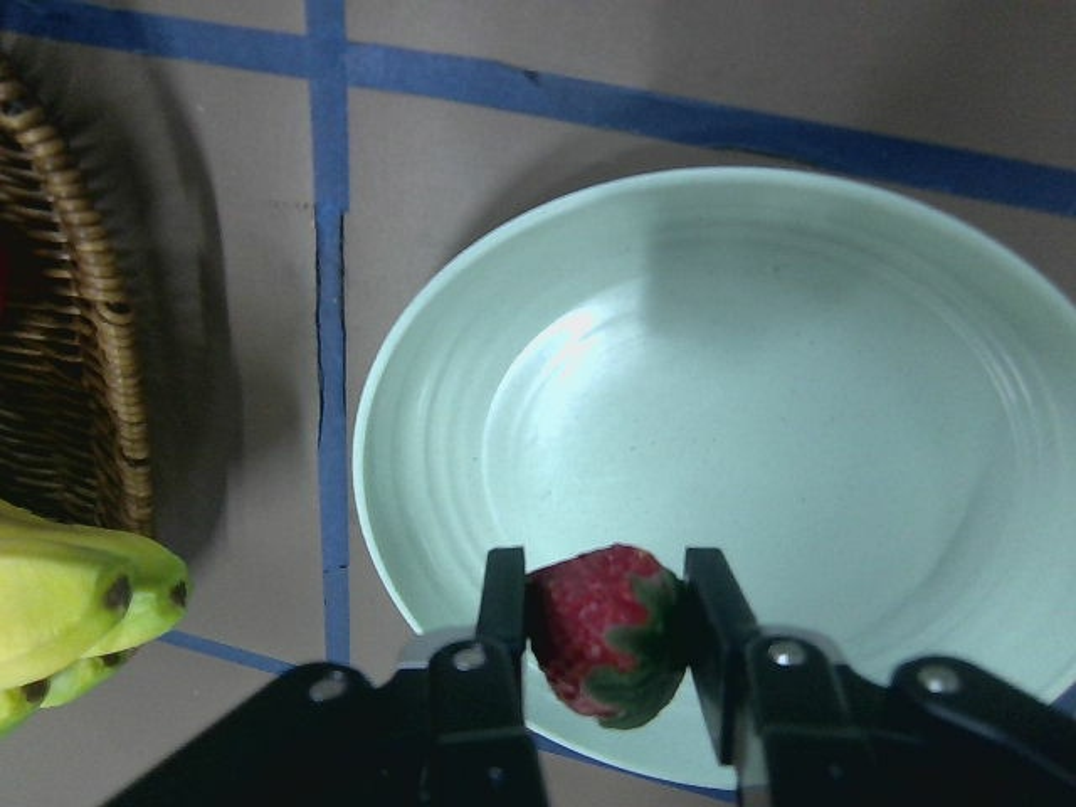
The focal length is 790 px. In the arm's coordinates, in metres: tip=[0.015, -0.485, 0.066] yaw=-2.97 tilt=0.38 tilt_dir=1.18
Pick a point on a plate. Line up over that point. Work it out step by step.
Plate: pixel (794, 370)
Where the gripper would land: (607, 591)
Error right in the image ≈ 0.036 m
Error up in the image ≈ 0.022 m
Image right, in the arm's axes = (cos(yaw), sin(yaw)) = (cos(-2.97), sin(-2.97)) = (-0.985, -0.171)
Image up, in the arm's axes = (-sin(yaw), cos(yaw)) = (0.171, -0.985)
Move = error right × image right + error up × image up = 0.036 × (-0.985, -0.171) + 0.022 × (0.171, -0.985) = (-0.032, -0.028) m
New position = tip + move = (0.015, -0.485) + (-0.032, -0.028) = (-0.017, -0.513) m
Distance to move = √((-0.032)² + (-0.028)²) = 0.043 m
Lined up to begin with (within 0.02 m)? 0.043 ≥ 0.02, so no
